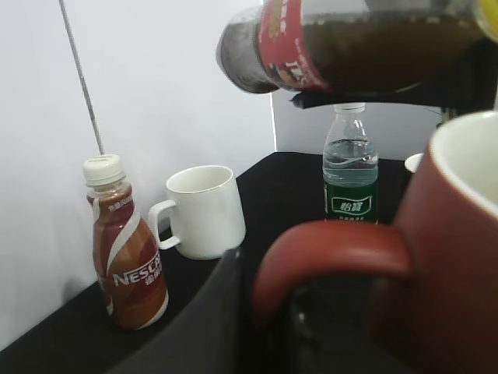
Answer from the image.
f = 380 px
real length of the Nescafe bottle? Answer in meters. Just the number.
0.161
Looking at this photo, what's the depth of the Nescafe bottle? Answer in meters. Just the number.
0.334
